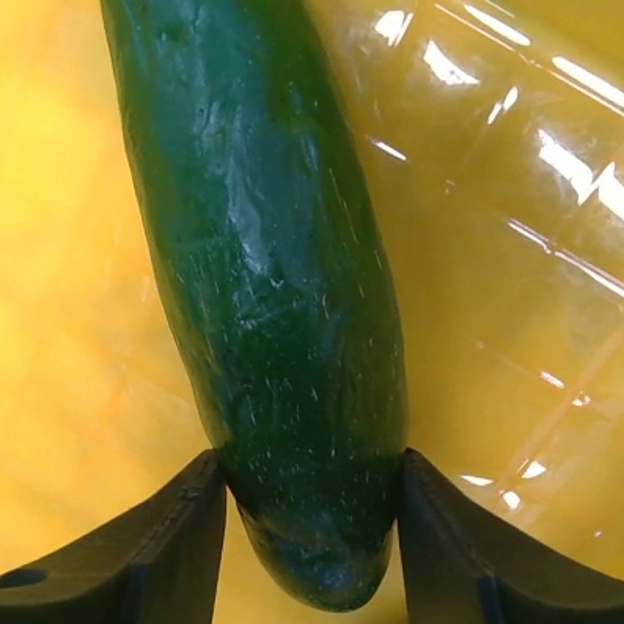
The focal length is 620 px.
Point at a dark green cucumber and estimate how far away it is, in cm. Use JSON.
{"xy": [271, 266], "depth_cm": 10.7}
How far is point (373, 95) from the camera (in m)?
0.134
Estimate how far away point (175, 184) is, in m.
0.105
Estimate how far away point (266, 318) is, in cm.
11.1
